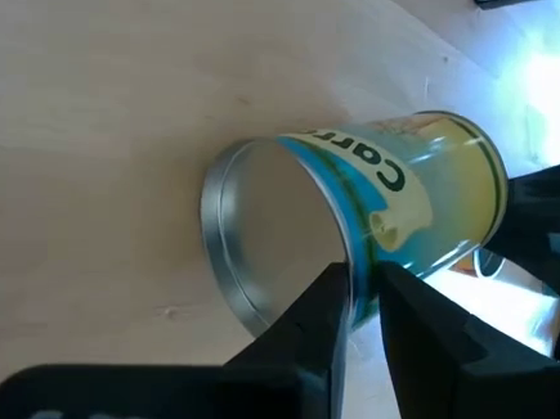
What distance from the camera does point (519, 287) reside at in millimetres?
411

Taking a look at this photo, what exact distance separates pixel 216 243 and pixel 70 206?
47 millimetres

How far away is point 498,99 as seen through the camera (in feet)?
0.994

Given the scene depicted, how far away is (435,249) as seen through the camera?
0.125 meters

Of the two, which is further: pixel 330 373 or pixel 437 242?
pixel 437 242

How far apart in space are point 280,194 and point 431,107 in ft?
0.517

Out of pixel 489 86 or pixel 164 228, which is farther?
pixel 489 86

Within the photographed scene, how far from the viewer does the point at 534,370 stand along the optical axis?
3.8cm

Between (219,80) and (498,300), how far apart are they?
0.346 metres

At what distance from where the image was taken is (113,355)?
0.136 m

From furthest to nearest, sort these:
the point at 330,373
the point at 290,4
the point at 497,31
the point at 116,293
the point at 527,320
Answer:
1. the point at 527,320
2. the point at 497,31
3. the point at 290,4
4. the point at 116,293
5. the point at 330,373

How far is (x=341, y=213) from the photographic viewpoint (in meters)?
0.103

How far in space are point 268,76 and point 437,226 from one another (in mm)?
84

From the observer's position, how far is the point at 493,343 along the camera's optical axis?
2.41 inches

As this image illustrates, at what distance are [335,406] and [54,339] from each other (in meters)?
0.090

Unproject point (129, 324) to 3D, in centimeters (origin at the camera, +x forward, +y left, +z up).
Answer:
(13.8, 4.8, -3.7)

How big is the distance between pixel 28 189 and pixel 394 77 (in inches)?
6.72

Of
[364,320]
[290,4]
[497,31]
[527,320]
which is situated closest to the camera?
[364,320]

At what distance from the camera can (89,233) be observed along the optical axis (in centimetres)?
12.5

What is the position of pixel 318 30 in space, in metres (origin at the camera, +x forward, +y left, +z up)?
(0.171, -0.016, 0.074)

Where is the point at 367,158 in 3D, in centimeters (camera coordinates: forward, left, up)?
(11.7, -2.5, 1.4)

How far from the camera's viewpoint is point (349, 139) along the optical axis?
0.125m
